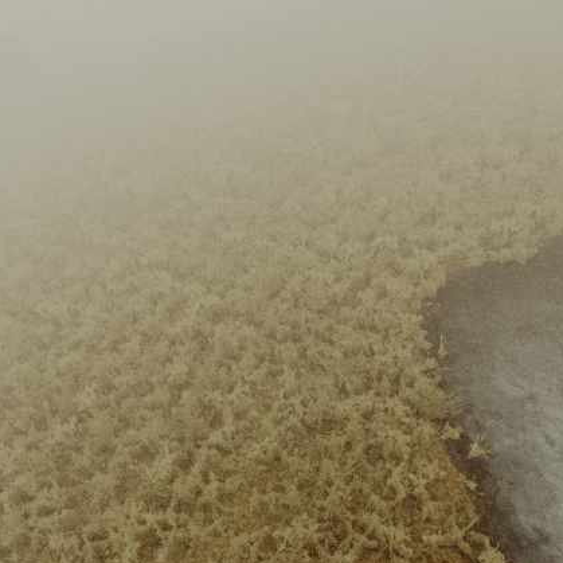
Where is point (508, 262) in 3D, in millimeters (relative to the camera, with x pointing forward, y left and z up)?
(9468, -4752, 345)

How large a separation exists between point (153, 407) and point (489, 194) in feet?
29.0

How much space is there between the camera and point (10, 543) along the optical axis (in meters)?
5.66

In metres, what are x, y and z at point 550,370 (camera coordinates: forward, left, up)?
(7.32, -4.43, -1.51)

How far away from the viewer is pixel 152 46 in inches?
1319

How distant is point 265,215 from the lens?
38.4 ft

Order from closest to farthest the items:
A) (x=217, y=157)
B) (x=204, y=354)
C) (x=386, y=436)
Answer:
(x=386, y=436) → (x=204, y=354) → (x=217, y=157)

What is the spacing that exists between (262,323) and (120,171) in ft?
31.4

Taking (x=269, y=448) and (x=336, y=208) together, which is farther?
(x=336, y=208)

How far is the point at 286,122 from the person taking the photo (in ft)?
52.9

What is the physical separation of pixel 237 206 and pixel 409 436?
25.2 feet

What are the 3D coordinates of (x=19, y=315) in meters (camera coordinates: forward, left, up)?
(10.12, 6.44, -0.84)

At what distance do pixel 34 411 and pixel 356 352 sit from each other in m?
6.02

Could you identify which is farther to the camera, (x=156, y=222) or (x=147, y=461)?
(x=156, y=222)

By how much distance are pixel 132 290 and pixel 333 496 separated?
6914 millimetres

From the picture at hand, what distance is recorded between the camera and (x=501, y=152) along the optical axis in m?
12.4

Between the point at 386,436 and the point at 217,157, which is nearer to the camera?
the point at 386,436

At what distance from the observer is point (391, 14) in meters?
28.1

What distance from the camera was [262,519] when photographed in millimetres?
5551

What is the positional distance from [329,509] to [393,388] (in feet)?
7.53

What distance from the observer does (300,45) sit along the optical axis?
80.6 feet

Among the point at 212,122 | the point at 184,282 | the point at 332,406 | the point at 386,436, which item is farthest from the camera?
the point at 212,122

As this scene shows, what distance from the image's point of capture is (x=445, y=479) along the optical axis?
5.95 meters
